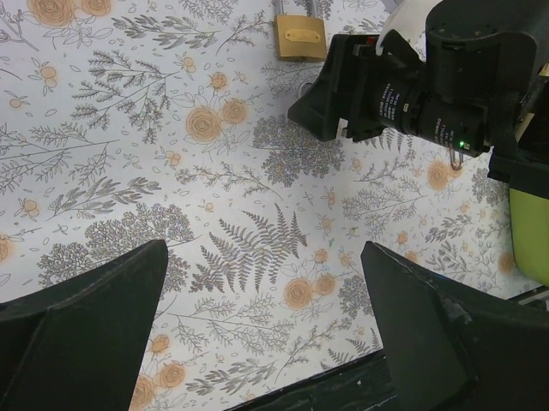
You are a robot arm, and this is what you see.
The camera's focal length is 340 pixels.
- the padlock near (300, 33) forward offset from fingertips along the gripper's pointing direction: 34 cm
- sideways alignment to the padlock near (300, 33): 4 cm to the right
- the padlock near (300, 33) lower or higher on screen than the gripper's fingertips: higher
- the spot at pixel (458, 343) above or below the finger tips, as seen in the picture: below
